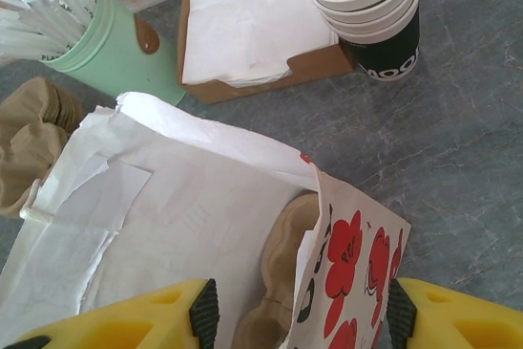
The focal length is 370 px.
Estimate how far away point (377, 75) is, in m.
0.392
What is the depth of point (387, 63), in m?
0.362
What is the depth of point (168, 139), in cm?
21.0
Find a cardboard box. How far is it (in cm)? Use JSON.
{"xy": [329, 61], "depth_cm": 40.7}
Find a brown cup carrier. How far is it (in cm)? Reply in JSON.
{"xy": [36, 145], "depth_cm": 46.4}
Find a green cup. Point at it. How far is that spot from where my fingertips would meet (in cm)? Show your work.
Where the fingertips would meet: pixel (302, 295), depth ≈ 9.3 cm
Green cup: pixel (119, 56), depth ≈ 42.6 cm
Ahead = object depth − fingertip depth = 42.6 − 9.3 = 33.3 cm
Right of the fingertips ≈ -20.8 cm
Down from the fingertips ≈ -14.7 cm
Distance = √(ahead² + right² + down²) = √(33.3² + (-20.8)² + (-14.7)²) = 41.9 cm
